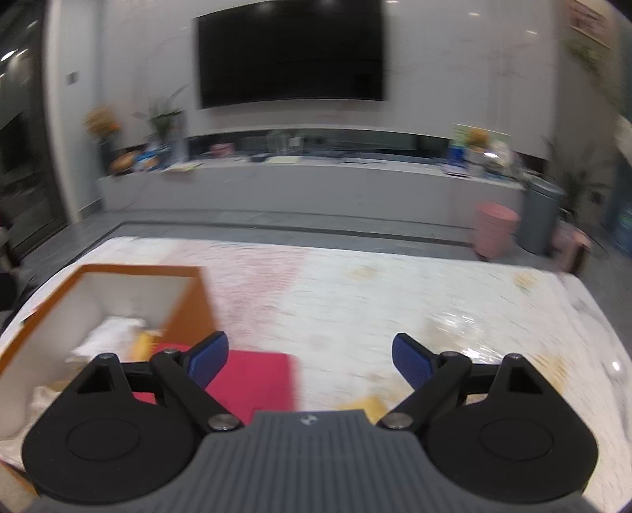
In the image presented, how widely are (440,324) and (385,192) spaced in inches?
52.15

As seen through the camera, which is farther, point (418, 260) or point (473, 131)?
point (473, 131)

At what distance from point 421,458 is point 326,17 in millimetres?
1861

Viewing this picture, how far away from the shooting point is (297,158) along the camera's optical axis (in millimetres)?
1724

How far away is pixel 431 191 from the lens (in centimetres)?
153.2

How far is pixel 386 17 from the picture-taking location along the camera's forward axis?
1236 millimetres

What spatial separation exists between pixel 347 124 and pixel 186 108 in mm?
1137

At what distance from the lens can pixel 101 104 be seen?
179.6cm

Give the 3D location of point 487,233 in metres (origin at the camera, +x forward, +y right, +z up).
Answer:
(1.252, 0.844, 0.159)

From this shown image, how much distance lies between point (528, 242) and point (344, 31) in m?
1.577

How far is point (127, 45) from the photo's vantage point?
1496 millimetres

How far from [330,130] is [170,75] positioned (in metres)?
1.254

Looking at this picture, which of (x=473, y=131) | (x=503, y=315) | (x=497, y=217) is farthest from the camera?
(x=473, y=131)

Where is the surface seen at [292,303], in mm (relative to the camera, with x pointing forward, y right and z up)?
(437, -30, -55)

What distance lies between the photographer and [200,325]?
0.293m

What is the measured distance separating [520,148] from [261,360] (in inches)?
81.33

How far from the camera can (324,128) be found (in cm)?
171.5

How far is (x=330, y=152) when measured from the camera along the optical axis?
5.761ft

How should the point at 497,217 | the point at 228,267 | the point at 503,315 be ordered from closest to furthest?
the point at 503,315 < the point at 228,267 < the point at 497,217

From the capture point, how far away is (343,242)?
1.458m

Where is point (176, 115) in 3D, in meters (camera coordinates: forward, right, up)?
(1.762, -0.974, 1.082)

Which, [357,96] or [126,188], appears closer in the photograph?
[357,96]

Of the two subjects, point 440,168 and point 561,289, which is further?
point 440,168
